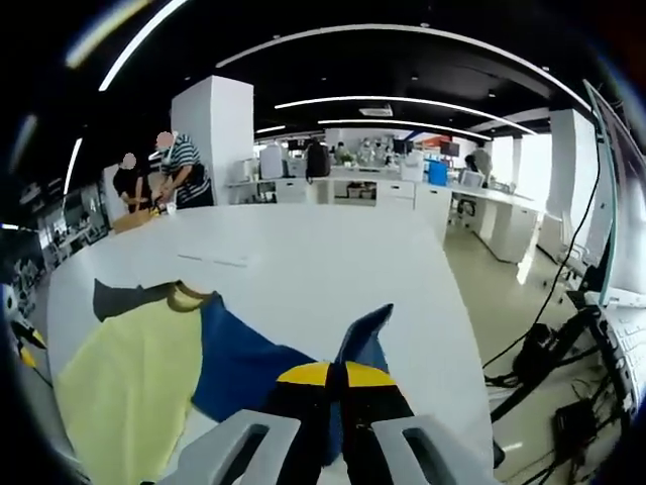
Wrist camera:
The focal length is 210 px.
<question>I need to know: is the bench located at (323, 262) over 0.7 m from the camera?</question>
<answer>no</answer>
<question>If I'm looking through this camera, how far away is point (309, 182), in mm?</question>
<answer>approximately 2225 mm</answer>
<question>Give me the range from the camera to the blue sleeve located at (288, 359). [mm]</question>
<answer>approximately 240 mm</answer>
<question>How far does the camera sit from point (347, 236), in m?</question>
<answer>approximately 0.613 m</answer>
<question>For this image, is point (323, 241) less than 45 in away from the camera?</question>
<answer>yes</answer>
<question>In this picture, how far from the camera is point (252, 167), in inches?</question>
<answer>approximately 96.6 in</answer>
